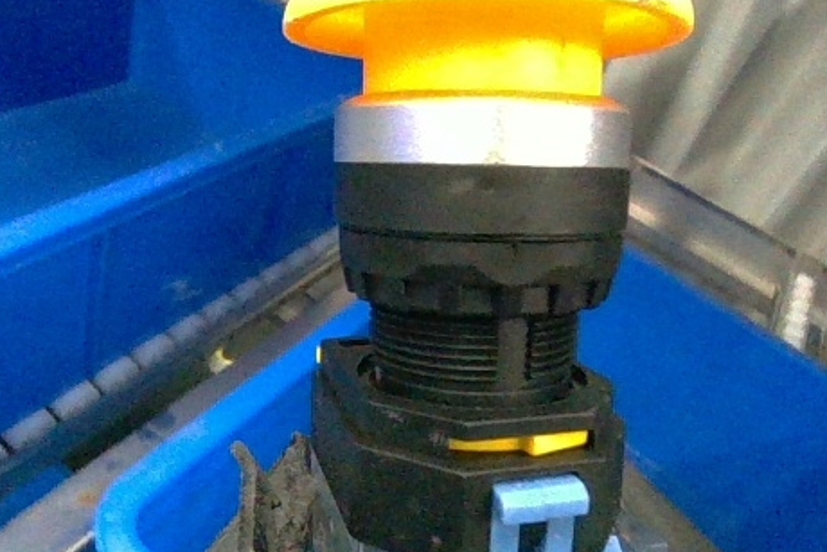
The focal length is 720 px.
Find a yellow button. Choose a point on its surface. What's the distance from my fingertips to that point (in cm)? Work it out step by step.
Where the fingertips would meet: at (454, 453), depth ≈ 10.0 cm
Yellow button: at (466, 13), depth ≈ 6.6 cm
Forward = object depth - fingertip depth = 6.6 - 10.0 = -3.4 cm
Right of the fingertips ≈ -0.2 cm
Down from the fingertips ≈ -4.8 cm
Distance = sqrt(forward^2 + right^2 + down^2) = sqrt((-3.4)^2 + (-0.2)^2 + (-4.8)^2) = 5.9 cm
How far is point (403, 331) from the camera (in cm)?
7.5
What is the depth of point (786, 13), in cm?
94.7
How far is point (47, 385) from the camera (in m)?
0.480
